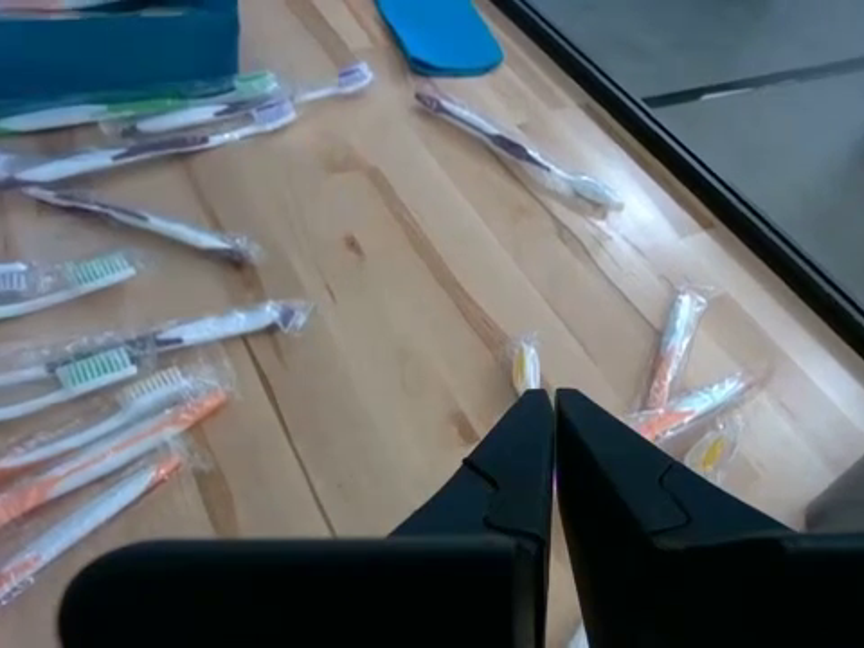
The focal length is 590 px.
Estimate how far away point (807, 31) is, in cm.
299.9
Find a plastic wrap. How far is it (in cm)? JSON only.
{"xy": [229, 245], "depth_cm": 34.9}
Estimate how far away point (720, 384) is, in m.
0.351
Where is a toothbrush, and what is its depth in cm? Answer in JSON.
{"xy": [569, 182], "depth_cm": 45.7}
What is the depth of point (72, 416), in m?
0.272
